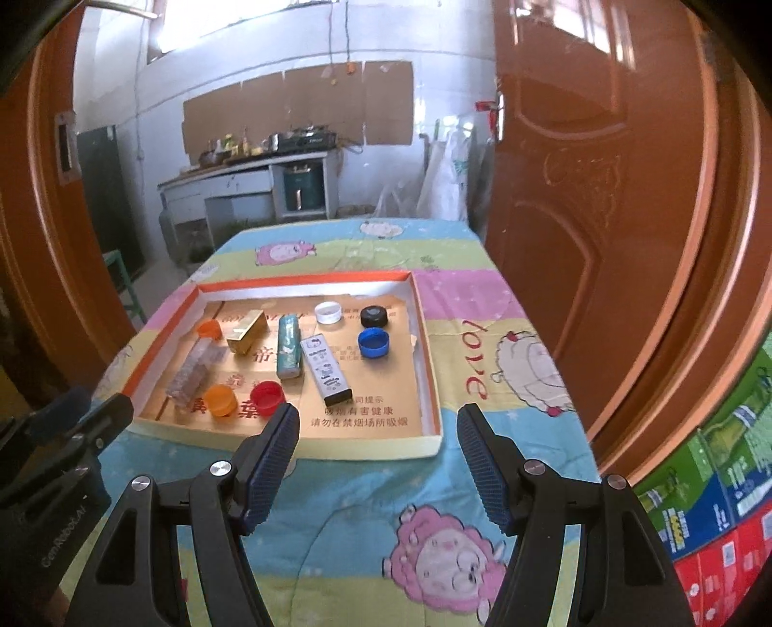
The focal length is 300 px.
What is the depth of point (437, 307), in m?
0.357
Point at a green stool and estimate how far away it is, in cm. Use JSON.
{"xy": [132, 307], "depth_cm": 129.3}
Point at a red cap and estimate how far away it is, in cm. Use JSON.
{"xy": [266, 395], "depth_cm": 24.1}
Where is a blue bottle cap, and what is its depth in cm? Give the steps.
Pixel: (374, 340)
Endpoints: (358, 345), (389, 340)
Size in pixels = sqrt((389 - 358)^2 + (345 - 340)^2) = 31 px
Real size ≈ 3.0 cm
Depth = focal length * real size / size in pixels = 300 * 3.0 / 31 = 29.0 cm
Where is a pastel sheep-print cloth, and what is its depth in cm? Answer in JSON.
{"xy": [357, 543], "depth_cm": 15.5}
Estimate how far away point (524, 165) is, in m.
0.696
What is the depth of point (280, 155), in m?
1.417
